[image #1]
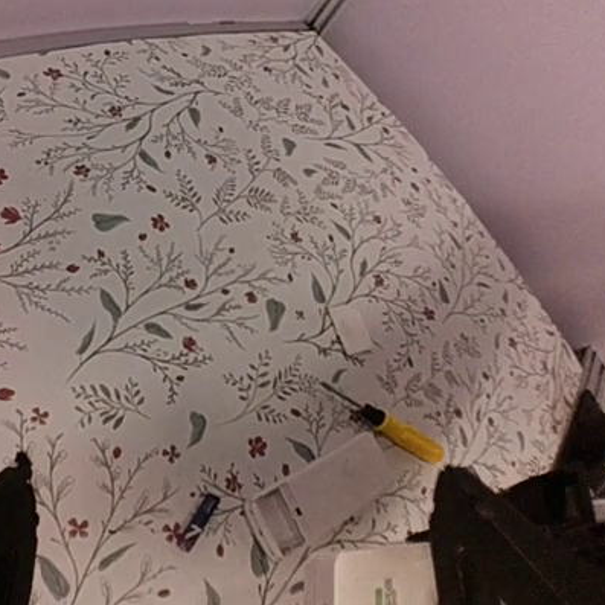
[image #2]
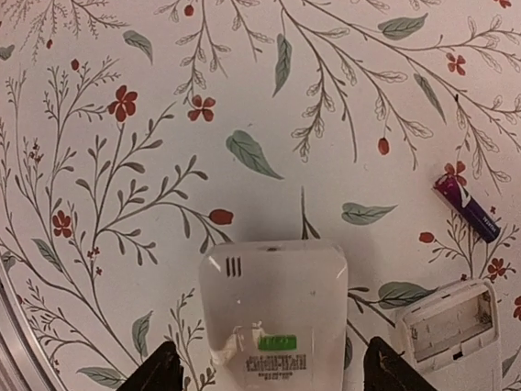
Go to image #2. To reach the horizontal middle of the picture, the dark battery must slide left.
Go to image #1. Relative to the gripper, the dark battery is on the left.
